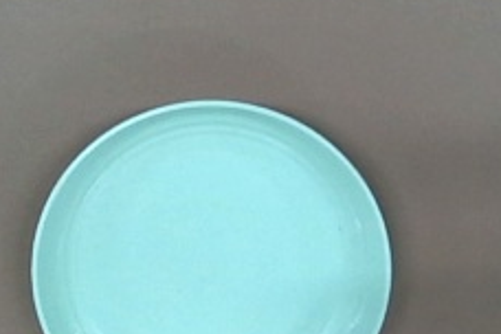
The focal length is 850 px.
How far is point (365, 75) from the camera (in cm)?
47.5
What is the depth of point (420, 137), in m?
0.485
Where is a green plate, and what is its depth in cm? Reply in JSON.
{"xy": [212, 269], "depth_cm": 49.6}
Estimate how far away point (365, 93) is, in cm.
47.7
